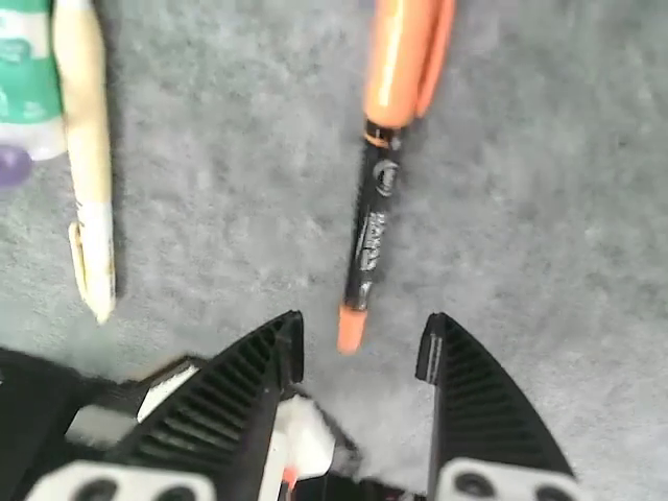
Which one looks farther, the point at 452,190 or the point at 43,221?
the point at 43,221

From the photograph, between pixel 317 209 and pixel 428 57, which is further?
pixel 317 209

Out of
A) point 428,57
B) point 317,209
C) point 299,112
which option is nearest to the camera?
point 428,57

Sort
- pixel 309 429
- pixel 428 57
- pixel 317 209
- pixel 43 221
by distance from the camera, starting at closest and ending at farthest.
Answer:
pixel 428 57 < pixel 317 209 < pixel 43 221 < pixel 309 429

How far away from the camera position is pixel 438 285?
17.2cm

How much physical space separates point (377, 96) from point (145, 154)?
0.081 meters

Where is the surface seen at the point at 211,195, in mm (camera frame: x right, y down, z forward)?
(-45, -19, 160)

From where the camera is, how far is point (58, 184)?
16.6cm

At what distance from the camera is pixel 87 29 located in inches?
4.70

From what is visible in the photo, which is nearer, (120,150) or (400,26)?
(400,26)

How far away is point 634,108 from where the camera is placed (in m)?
0.120

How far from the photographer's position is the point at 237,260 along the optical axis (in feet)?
0.588

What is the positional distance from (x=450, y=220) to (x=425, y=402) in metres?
0.111

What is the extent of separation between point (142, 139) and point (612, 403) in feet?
0.700

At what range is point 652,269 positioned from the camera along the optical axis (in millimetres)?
153

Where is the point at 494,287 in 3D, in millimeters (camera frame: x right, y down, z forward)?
(54, 13, 169)

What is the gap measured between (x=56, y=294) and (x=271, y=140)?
5.40 inches

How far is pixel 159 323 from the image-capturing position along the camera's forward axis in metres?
0.214

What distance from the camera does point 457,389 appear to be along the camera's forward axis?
0.101 metres

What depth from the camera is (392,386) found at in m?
0.222

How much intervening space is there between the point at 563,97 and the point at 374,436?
0.200m

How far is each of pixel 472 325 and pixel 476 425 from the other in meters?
0.098

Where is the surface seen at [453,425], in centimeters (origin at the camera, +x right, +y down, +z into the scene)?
(2.1, 3.3, 9.0)
